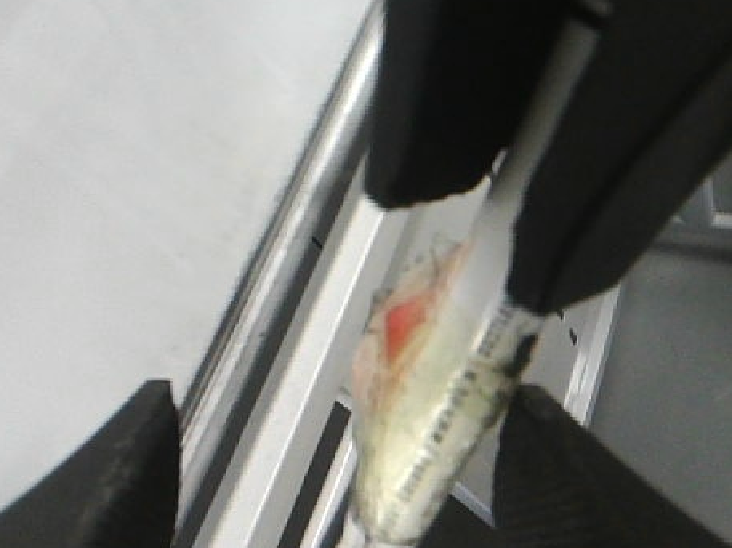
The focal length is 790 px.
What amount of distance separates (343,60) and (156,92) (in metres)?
0.088

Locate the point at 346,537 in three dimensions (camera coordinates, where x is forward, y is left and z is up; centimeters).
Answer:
(13.4, 0.3, -4.3)

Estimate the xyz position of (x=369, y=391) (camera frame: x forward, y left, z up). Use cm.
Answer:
(12.5, 0.0, -1.8)

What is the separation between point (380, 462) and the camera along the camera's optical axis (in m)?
0.122

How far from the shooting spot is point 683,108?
6.4 cm

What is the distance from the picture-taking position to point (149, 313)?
0.698ft

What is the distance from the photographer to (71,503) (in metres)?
0.079

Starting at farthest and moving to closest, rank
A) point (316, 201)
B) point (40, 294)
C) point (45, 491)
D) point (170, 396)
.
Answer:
point (316, 201), point (40, 294), point (170, 396), point (45, 491)

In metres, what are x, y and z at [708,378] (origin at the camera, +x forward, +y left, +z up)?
(0.973, -0.407, -0.123)

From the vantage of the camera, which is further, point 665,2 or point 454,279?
point 454,279

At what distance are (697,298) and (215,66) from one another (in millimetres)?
927

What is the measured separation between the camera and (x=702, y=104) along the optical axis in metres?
0.064

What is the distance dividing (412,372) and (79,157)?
11.0cm

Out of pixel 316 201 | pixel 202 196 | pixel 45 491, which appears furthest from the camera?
pixel 316 201

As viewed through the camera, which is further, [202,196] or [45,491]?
[202,196]

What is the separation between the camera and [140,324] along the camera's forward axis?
211 mm

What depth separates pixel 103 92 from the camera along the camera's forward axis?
186 mm

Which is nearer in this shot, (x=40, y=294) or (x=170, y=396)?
(x=170, y=396)

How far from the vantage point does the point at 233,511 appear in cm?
26.7

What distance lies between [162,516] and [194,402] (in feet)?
0.453

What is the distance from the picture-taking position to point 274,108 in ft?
0.794

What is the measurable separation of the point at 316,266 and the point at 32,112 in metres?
0.128
